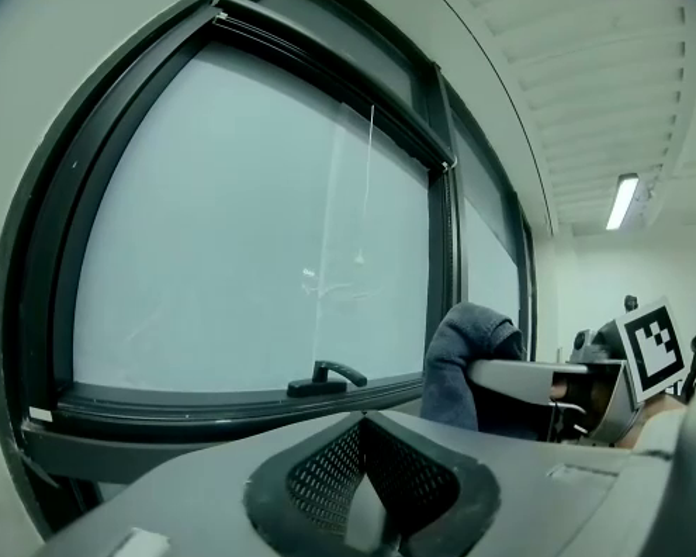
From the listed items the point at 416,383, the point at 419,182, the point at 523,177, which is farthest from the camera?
the point at 523,177

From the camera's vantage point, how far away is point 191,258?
0.282m

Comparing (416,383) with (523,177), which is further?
(523,177)

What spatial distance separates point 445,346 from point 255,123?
19.69 inches

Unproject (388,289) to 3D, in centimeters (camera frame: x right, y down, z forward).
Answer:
(10.4, 2.7, 53.6)

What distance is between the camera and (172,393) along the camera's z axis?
0.228 m

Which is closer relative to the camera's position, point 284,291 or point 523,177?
point 284,291

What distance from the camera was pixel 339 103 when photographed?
20.10 inches

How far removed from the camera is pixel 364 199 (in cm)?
51.9

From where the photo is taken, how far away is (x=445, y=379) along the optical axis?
0.527 feet

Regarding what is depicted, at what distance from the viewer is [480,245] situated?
40.21 inches

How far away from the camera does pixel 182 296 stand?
267mm

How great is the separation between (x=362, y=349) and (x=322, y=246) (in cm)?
24.2

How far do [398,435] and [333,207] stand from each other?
0.448 metres

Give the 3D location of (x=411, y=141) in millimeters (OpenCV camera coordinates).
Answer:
(197, -440, 606)

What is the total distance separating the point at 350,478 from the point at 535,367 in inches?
6.08

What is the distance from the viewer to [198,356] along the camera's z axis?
0.878ft

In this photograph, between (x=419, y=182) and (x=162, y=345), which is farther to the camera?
(x=419, y=182)

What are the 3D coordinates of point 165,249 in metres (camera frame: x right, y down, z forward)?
(-0.269, -0.048, 0.259)

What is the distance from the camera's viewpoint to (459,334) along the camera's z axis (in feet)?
0.557

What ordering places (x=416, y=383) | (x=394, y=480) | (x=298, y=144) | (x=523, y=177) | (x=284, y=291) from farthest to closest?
(x=523, y=177), (x=416, y=383), (x=298, y=144), (x=284, y=291), (x=394, y=480)

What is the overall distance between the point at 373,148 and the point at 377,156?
0.028m

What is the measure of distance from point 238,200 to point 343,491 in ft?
1.306
